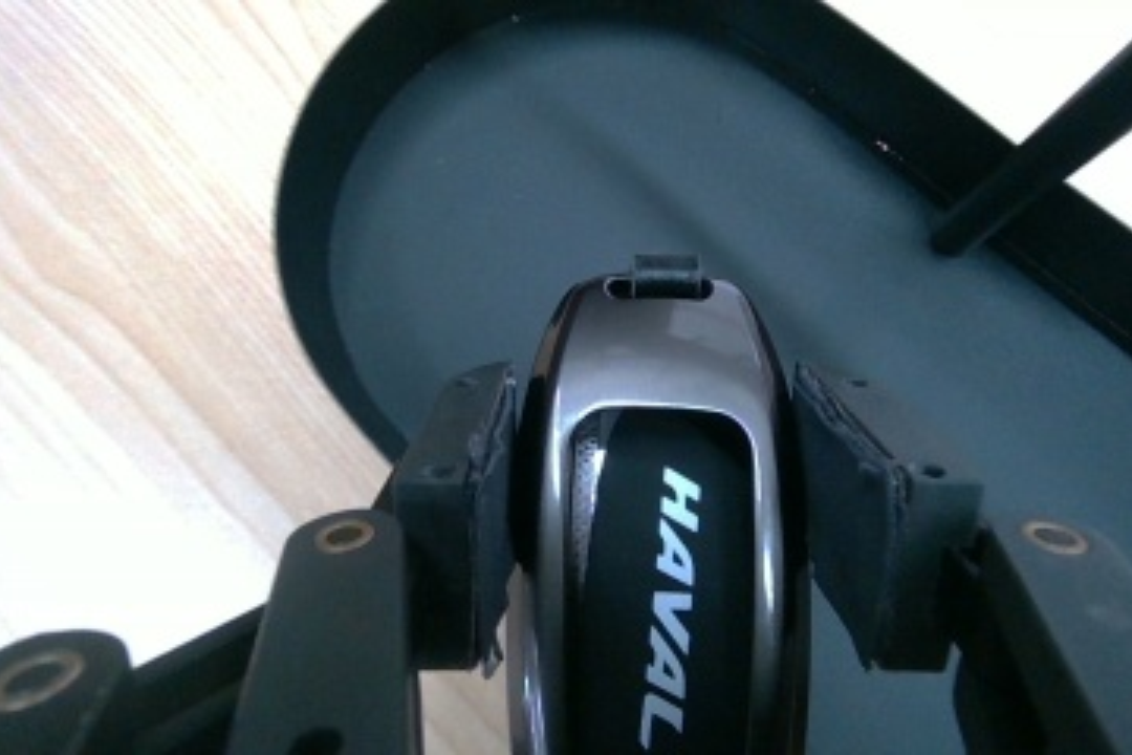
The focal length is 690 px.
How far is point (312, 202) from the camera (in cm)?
18.7
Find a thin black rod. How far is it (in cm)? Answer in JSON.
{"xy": [1092, 121], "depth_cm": 12.2}
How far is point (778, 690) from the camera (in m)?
0.081
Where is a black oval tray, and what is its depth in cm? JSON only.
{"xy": [451, 237], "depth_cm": 19.6}
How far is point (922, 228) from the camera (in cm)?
18.8
